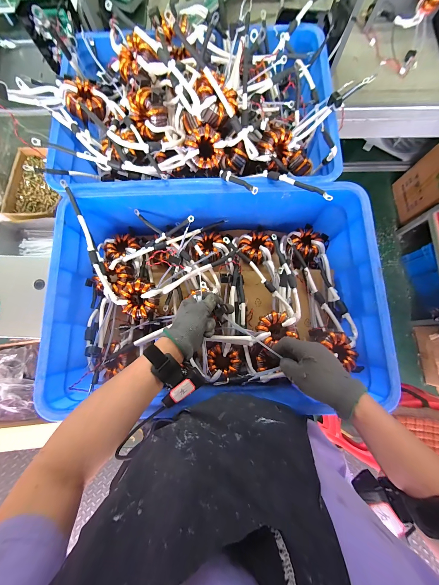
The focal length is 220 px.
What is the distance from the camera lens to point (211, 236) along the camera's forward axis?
0.523 metres

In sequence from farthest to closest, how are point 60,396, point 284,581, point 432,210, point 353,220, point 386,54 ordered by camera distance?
point 432,210 → point 386,54 → point 353,220 → point 60,396 → point 284,581

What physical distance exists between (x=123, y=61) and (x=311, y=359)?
659 millimetres

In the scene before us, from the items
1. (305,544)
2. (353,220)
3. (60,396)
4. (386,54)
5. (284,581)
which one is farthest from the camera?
(386,54)

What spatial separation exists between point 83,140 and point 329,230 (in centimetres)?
59.6

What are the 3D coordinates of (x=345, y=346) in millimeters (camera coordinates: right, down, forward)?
(244, 105, 428)

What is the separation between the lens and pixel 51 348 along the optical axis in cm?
39.3

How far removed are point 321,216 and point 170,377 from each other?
48.9 cm

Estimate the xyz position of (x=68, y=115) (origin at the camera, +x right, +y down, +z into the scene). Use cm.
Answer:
(-33.6, -39.3, 49.1)

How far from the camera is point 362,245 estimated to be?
1.395ft

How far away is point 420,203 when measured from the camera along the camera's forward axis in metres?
1.353

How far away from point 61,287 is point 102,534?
392mm

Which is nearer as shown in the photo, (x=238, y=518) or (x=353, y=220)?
(x=238, y=518)

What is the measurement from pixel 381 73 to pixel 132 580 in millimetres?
1238

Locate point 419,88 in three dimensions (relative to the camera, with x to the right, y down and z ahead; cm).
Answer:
(65.0, -66.3, 71.8)

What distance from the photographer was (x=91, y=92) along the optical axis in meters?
0.485

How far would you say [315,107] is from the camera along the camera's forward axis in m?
0.487

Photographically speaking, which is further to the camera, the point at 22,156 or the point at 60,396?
the point at 22,156

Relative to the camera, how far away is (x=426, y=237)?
4.403 feet

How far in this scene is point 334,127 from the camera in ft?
1.541

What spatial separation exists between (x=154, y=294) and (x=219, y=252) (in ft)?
0.558

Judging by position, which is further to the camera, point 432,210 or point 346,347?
point 432,210

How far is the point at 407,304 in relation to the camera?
1417 mm
